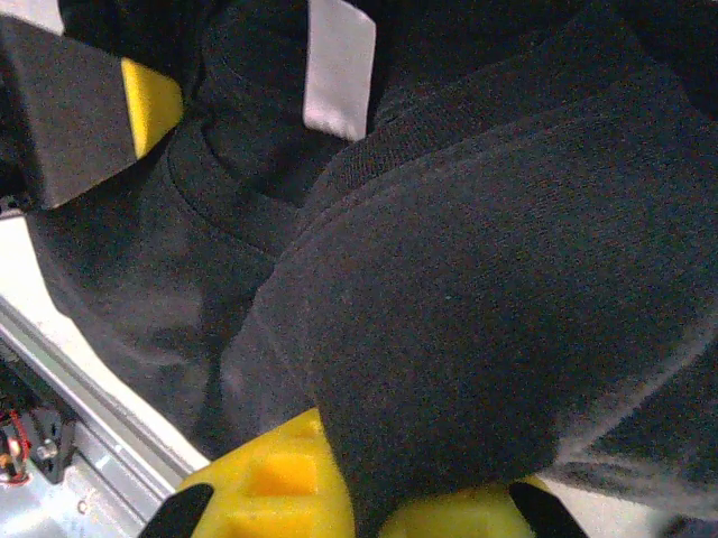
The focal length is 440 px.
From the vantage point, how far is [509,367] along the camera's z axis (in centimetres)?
6.3

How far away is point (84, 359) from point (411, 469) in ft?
0.98

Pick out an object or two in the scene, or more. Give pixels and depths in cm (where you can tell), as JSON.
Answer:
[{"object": "white label", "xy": [339, 67]}, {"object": "black garment", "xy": [482, 291], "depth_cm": 6.8}]

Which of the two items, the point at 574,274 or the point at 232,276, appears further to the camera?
the point at 232,276

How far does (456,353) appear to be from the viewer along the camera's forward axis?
2.56 inches

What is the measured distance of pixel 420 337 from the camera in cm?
6.8

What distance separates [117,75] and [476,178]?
13.7 cm

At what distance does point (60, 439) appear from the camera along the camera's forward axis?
0.32m

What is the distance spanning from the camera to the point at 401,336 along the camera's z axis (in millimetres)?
70

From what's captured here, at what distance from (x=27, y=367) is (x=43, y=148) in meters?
0.27

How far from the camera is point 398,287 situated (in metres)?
0.07

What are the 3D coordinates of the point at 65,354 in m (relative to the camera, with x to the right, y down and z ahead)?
(-0.201, 0.059, 0.304)

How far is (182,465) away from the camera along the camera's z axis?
25.3 centimetres

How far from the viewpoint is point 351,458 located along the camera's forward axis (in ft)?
0.21

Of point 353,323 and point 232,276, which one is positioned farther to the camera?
point 232,276

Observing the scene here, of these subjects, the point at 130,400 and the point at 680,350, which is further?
the point at 130,400

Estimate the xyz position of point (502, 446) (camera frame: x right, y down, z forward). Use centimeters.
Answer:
(2.0, 2.4, 6.1)
